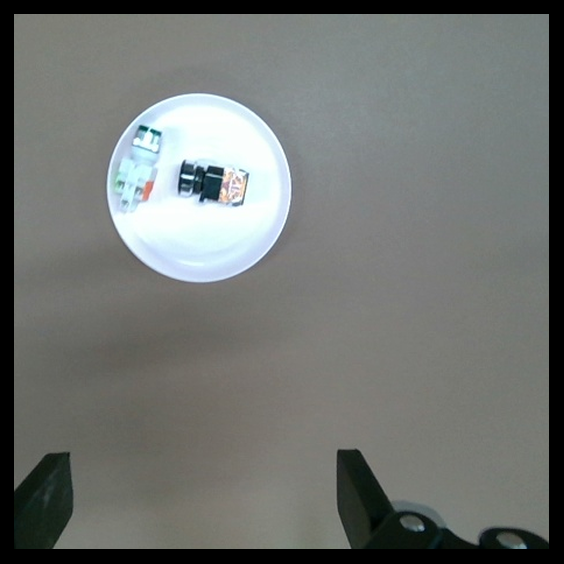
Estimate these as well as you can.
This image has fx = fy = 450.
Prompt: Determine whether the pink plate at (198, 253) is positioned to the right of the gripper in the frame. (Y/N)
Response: N

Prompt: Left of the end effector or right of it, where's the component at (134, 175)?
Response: Easy: left.

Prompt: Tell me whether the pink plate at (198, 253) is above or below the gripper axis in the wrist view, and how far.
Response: 0.067 m up.

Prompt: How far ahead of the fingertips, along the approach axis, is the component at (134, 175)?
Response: That'd be 0.287 m.

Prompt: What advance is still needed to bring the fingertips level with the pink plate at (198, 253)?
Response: It's 0.330 m.

